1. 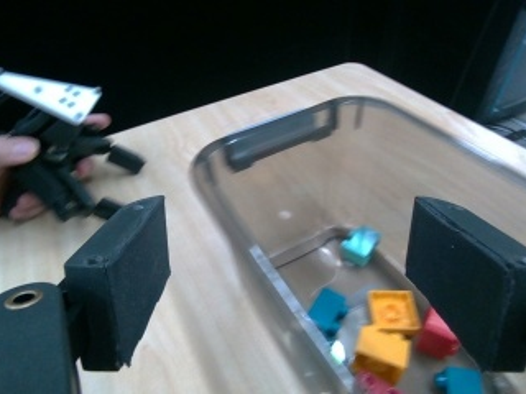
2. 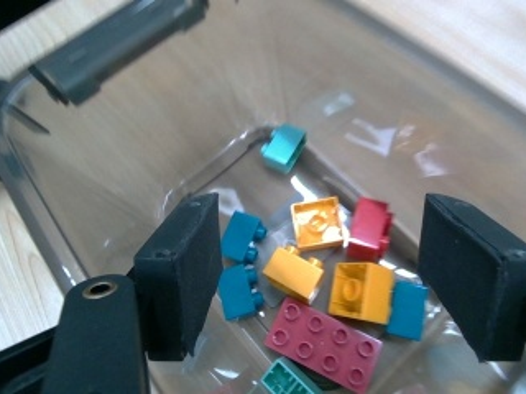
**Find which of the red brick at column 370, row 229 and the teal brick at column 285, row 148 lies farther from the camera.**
teal brick

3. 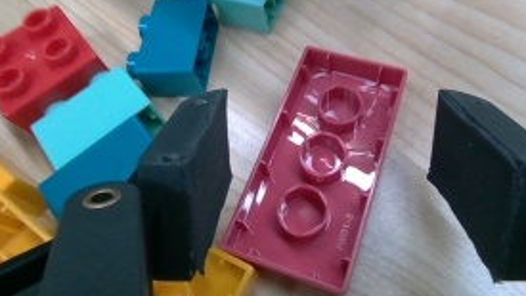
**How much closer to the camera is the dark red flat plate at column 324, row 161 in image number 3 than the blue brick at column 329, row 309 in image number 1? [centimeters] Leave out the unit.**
16.3

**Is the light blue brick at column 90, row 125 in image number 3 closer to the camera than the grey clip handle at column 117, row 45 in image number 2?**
yes

